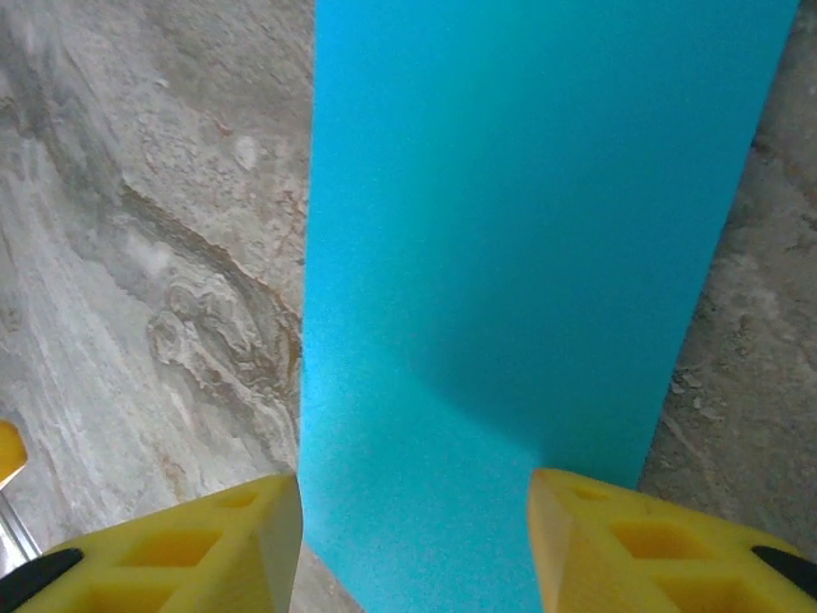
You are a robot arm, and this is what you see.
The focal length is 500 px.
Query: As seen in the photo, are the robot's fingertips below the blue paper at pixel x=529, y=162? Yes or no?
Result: Yes
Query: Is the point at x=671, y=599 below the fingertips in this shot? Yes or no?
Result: Yes
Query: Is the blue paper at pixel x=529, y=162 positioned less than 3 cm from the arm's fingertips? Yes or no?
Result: No
